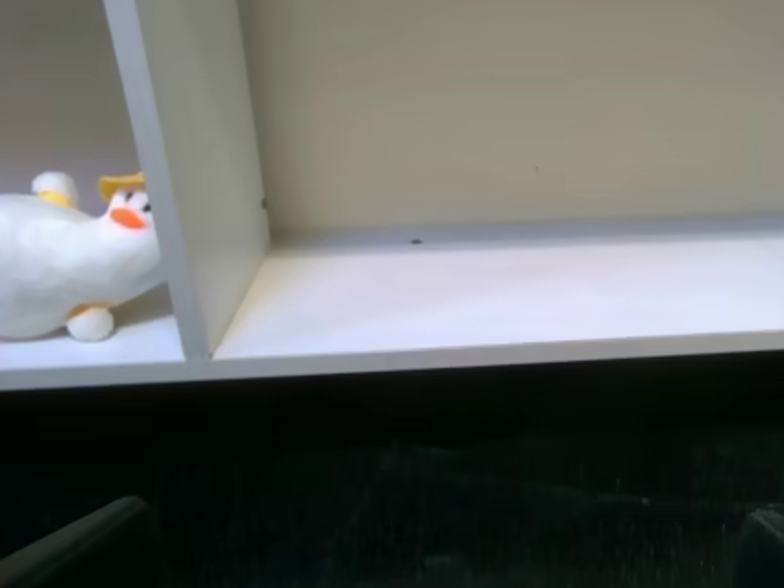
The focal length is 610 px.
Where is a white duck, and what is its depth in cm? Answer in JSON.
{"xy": [43, 263], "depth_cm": 30.1}
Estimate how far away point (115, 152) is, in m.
0.43
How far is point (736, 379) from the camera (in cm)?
44.5
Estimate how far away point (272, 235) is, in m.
0.47
